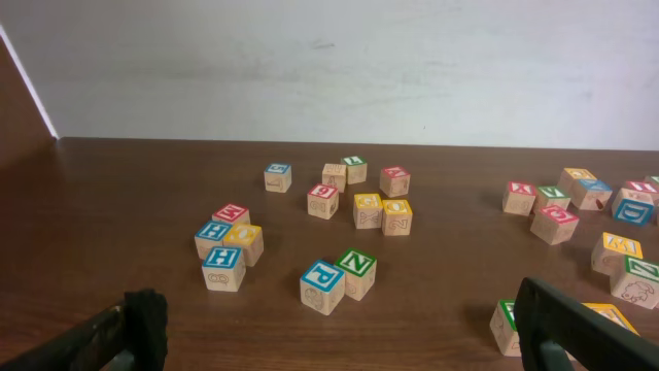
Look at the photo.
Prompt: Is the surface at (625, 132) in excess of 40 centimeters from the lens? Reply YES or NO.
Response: YES.

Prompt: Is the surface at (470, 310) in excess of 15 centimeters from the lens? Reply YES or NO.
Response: YES.

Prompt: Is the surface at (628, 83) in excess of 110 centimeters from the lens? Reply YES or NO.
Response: NO.

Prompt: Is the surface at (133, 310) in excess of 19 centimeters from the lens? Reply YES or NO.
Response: NO.

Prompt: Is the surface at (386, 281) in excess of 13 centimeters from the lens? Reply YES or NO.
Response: YES.

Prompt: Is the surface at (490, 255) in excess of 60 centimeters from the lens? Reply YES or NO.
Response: NO.

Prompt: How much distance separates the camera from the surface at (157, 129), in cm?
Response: 62.9 centimeters.

